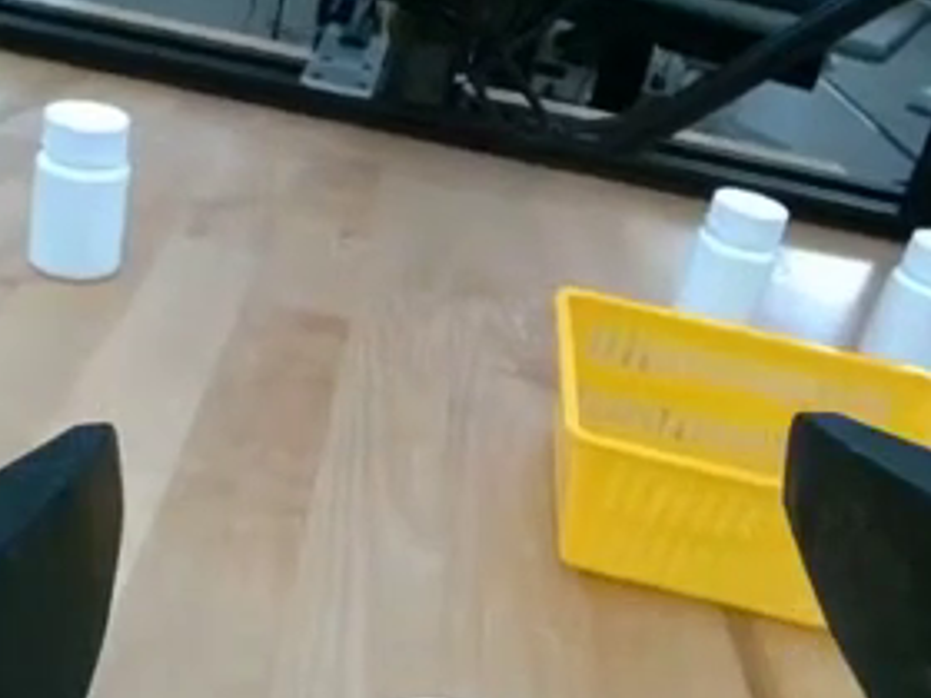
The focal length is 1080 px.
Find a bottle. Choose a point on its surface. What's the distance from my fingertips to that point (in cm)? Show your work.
Where the fingertips would meet: at (448, 453), depth ≈ 11.0 cm
Bottle: at (84, 157), depth ≈ 43.2 cm
Forward = object depth - fingertip depth = 43.2 - 11.0 = 32.2 cm
Right of the fingertips ≈ -11.6 cm
Down from the fingertips ≈ -6.2 cm
Straight-line distance = √(forward² + right² + down²) = √(32.2² + (-11.6)² + (-6.2)²) = 34.8 cm
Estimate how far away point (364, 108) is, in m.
0.693
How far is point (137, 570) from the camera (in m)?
0.312
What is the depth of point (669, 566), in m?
0.340
